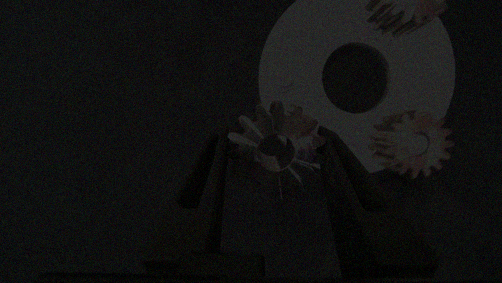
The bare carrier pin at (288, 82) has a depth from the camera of 182mm.
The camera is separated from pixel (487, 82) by 186mm.
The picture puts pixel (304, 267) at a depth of 201mm.
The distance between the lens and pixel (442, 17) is 182mm.
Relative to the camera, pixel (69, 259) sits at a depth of 203mm.
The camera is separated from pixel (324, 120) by 183mm.
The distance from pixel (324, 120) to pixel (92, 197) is 187mm.
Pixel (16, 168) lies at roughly 199mm from the camera.
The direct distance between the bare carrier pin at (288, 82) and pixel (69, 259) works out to 222mm.
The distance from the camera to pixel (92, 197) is 199mm.
